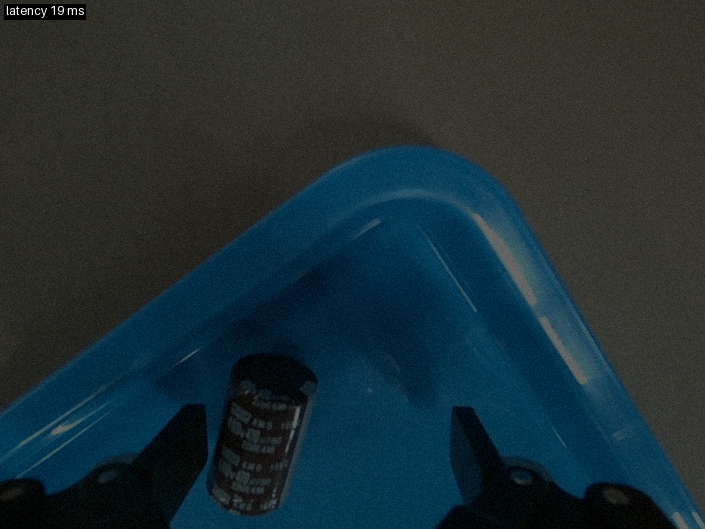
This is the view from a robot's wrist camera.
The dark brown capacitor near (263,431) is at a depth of 132mm.
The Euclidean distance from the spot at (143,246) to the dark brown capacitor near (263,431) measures 75mm.
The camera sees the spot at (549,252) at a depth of 150mm.
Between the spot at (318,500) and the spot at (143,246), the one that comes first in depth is the spot at (143,246).
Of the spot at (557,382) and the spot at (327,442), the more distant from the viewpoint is the spot at (327,442).
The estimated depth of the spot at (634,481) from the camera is 140mm.
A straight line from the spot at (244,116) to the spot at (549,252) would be 114mm long.
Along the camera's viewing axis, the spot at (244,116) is 138mm out.
